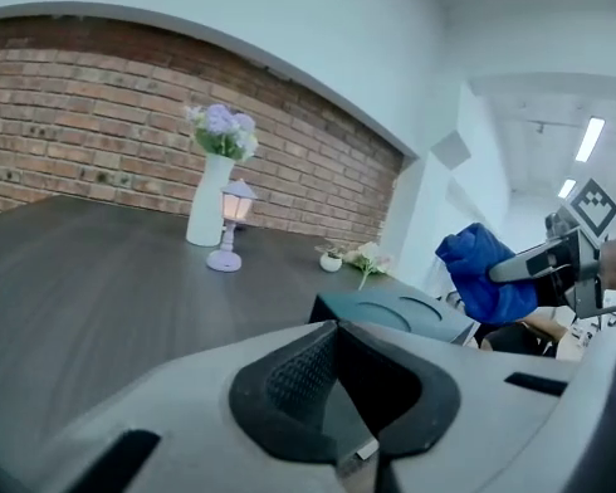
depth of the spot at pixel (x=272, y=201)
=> It's roughly 83.4cm from the lens.
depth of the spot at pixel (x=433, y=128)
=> It's roughly 94.0cm from the lens.
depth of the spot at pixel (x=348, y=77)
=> It's roughly 64.2cm from the lens.
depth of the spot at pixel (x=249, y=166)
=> It's roughly 73.5cm from the lens.
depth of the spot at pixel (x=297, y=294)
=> It's roughly 37.8cm from the lens.
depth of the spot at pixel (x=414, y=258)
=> It's roughly 123.5cm from the lens.
